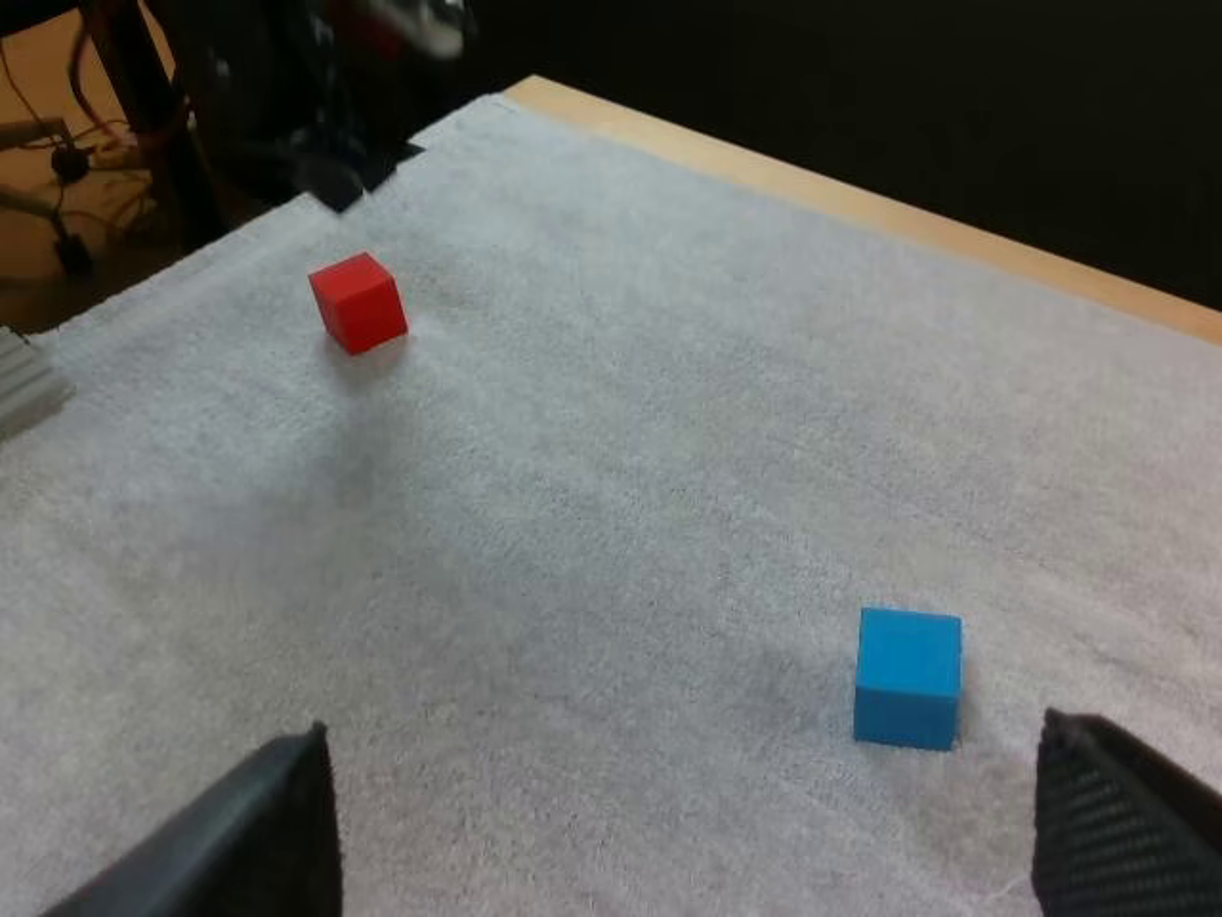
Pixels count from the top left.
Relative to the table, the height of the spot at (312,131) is 15 centimetres.
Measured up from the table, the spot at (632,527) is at 0 centimetres.
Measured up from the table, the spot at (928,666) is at 4 centimetres.
